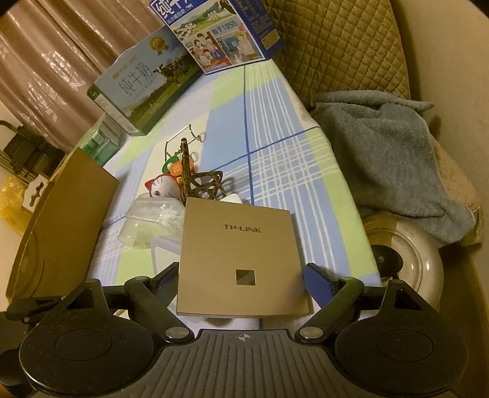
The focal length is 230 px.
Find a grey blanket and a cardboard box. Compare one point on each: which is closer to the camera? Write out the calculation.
Grey blanket: at (377, 136), depth: about 45.4 cm
Cardboard box: at (240, 263), depth: about 14.3 cm
Comparison: 14.3 < 45.4
Closer to the camera: cardboard box
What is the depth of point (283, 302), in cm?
13.2
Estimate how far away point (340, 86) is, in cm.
54.4
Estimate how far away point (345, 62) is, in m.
0.487
